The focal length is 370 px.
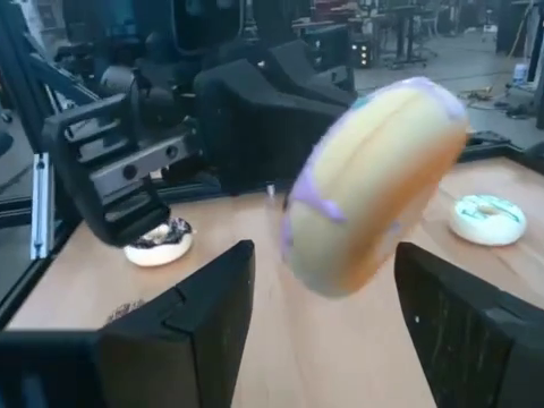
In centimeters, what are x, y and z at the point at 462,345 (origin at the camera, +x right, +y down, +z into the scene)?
(3.8, 2.8, 7.0)

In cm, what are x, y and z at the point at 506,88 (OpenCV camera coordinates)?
(292.2, -143.6, 437.5)

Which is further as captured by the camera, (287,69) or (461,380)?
(287,69)

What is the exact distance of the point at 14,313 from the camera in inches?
16.58

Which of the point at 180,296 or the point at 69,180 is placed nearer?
the point at 180,296

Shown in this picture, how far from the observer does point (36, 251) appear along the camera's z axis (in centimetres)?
50.8

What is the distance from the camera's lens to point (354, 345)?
12.32 inches

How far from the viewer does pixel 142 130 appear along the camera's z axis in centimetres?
16.2

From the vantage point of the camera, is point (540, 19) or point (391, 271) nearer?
point (391, 271)

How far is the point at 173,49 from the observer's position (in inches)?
7.71

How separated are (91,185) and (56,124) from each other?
2.5 cm

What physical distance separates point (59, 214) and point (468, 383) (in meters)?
0.63

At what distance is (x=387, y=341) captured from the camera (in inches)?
12.27

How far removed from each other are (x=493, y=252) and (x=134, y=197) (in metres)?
0.40

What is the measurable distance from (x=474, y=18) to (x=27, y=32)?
540.7 centimetres

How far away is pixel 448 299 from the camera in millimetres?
75

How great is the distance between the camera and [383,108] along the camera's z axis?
0.09m

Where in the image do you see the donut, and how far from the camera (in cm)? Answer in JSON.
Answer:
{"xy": [377, 180], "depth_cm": 9.1}
